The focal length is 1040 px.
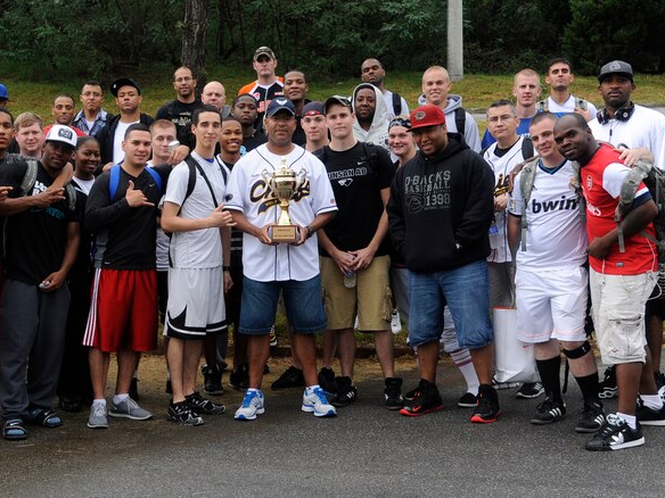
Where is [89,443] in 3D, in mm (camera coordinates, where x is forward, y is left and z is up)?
(7252, 1713, -1376)

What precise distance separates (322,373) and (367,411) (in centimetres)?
77

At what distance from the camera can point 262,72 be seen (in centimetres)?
1119

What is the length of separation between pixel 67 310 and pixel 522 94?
170 inches

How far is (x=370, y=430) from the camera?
745cm

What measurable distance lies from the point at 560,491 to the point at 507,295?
2532mm

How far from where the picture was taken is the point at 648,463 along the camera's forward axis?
6458mm

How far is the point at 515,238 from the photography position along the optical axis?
309 inches

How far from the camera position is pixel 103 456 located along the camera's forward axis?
272 inches

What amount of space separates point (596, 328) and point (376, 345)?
1962 mm

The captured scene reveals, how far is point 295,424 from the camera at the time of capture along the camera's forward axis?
7636 millimetres

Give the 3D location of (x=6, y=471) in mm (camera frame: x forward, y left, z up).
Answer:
(6584, 2093, -1429)

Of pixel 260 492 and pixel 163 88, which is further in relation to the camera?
pixel 163 88

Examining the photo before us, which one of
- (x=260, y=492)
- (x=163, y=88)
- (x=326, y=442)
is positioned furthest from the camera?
(x=163, y=88)

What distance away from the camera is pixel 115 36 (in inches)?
1253

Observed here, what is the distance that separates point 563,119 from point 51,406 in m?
4.55

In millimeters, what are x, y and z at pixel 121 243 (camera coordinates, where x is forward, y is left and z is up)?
(7904, 1620, 39)

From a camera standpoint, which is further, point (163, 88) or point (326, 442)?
point (163, 88)

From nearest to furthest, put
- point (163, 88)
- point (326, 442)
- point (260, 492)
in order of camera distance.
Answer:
point (260, 492), point (326, 442), point (163, 88)

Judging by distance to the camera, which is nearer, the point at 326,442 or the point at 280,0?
the point at 326,442

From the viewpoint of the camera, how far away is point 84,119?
35.2 ft

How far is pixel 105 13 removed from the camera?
31847 mm

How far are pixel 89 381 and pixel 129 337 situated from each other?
0.76 meters
